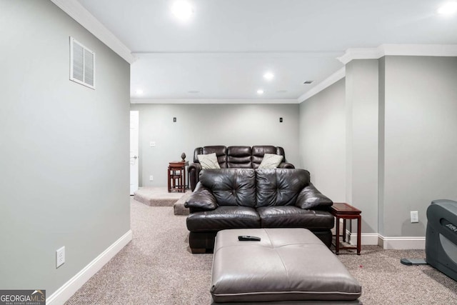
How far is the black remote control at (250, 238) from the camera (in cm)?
193.6
